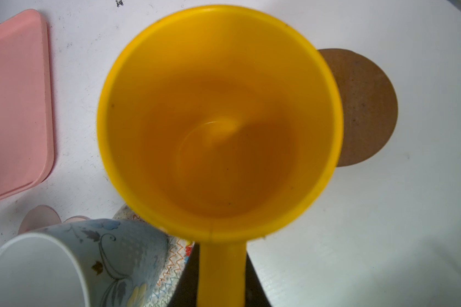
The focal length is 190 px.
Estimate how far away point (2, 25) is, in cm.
30.3
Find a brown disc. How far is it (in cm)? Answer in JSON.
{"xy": [365, 86], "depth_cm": 17.1}
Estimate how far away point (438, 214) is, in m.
0.152
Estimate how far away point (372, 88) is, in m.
0.170
